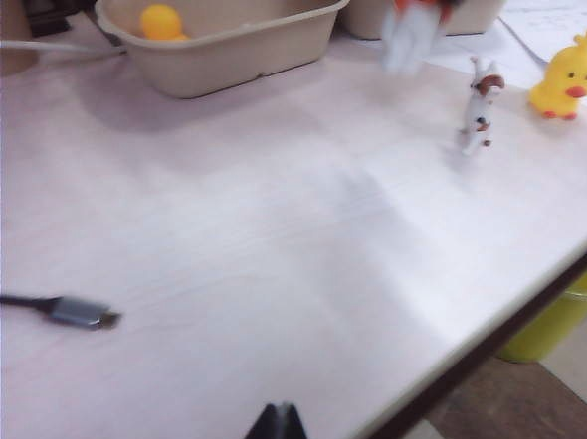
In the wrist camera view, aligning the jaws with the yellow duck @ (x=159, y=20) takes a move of 114 millimetres left and 59 millimetres up.
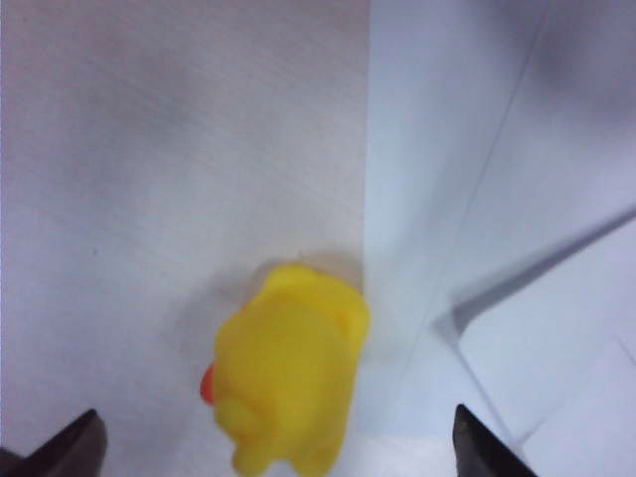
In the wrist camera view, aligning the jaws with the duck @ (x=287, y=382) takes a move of 1 millimetre right and 4 millimetres up.
